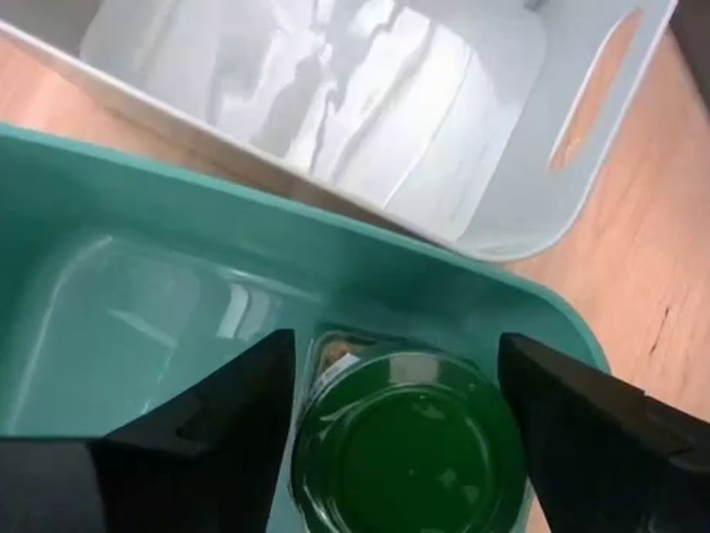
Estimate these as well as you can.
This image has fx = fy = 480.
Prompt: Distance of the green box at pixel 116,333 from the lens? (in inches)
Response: 7.5 inches

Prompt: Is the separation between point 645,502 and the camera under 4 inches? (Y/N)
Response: Y

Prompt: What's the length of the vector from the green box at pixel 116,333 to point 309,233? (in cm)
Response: 10.8 centimetres

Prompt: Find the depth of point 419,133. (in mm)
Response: 207 millimetres

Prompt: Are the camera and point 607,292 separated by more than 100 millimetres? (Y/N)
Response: Y

